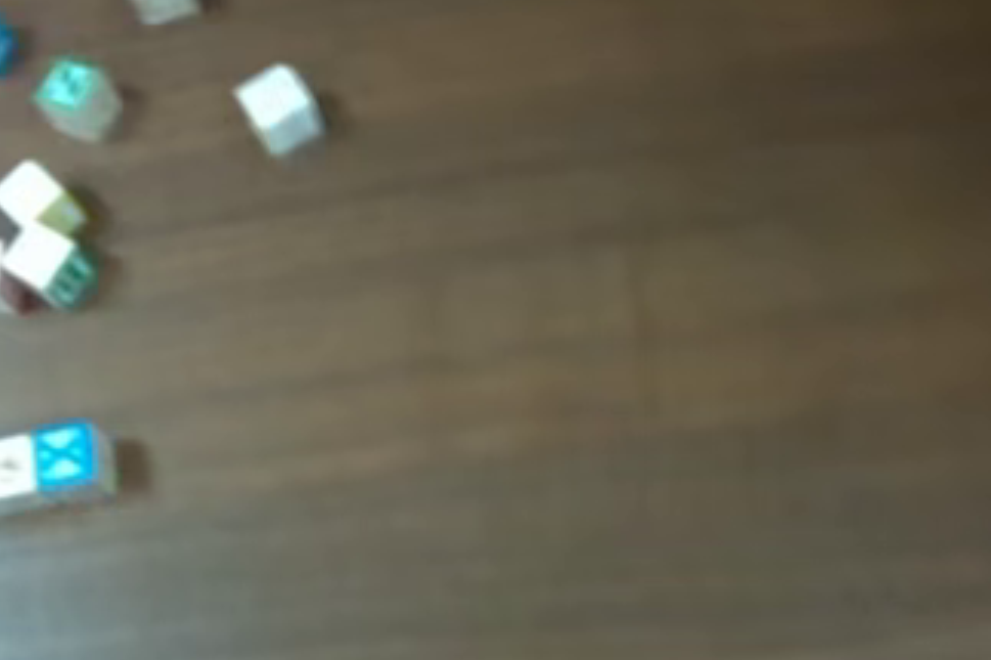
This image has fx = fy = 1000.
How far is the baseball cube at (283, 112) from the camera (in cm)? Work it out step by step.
True size ~ 4.3 cm
Endpoints: (262, 72), (301, 145)
Apparent size = sqrt((301 - 262)**2 + (145 - 72)**2) = 83 px
Distance = focal length * true size / apparent size = 1000 * 4.3 / 83 = 51.8 cm
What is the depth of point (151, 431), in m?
0.52
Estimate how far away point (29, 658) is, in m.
0.50
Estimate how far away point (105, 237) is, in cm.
56.0
